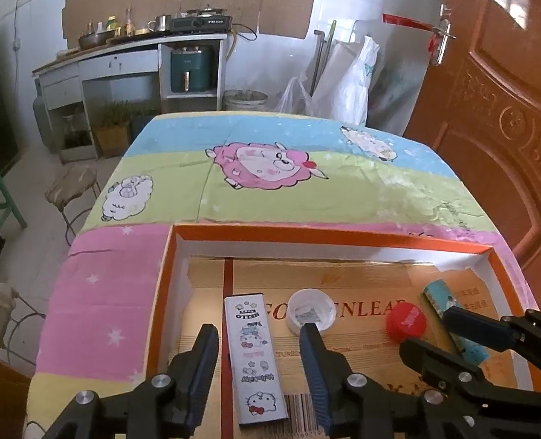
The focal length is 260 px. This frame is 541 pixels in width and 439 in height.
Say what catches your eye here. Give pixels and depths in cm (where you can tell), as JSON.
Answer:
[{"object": "pastel sheep-print cloth", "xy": [272, 170], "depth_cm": 28.6}, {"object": "wooden door", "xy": [519, 114]}, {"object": "kitchen counter", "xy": [135, 51]}, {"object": "white Hello Kitty box", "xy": [256, 358], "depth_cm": 12.2}, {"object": "orange-rimmed cardboard tray", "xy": [323, 234], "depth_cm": 17.7}, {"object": "white cap", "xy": [311, 311], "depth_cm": 15.0}]

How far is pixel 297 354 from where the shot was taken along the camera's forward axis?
13.7 centimetres

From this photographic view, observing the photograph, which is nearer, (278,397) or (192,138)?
(278,397)

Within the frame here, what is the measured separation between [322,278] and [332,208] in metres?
0.090

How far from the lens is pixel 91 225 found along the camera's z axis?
196 mm

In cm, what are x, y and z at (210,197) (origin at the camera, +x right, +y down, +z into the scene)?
(-5.5, -2.1, 23.9)

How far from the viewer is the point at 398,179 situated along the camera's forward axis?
0.319 meters

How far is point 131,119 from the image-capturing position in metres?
1.402

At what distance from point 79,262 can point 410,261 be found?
0.275 metres

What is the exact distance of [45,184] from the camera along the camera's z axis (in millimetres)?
1252

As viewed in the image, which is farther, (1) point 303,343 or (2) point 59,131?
(2) point 59,131

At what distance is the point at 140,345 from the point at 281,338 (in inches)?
3.39

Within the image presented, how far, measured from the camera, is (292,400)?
0.376ft

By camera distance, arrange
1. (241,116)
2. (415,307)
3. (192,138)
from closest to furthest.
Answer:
(415,307)
(192,138)
(241,116)

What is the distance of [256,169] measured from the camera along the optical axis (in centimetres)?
28.4

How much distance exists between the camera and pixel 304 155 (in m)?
0.319

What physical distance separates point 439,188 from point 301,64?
167.2cm

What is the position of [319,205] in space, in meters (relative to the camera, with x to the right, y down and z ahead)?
(0.047, -0.014, 0.250)
